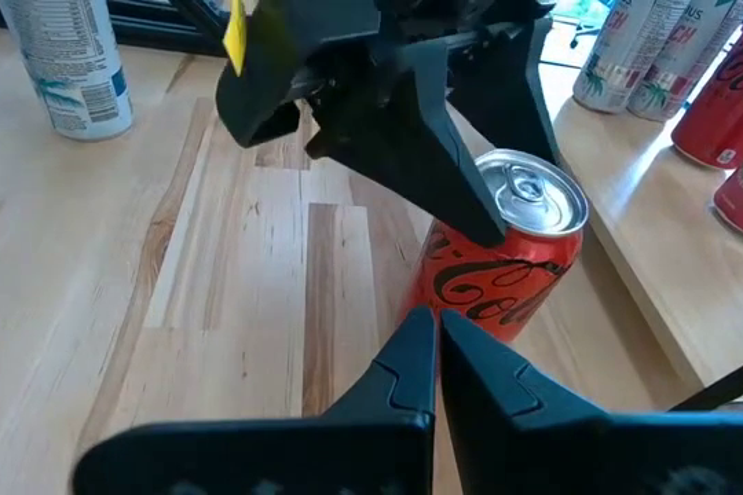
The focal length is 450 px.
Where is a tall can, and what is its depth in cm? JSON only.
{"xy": [640, 21], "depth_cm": 37.8}
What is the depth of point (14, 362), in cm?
21.8
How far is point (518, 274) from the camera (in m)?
0.18
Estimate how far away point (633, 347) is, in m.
0.30
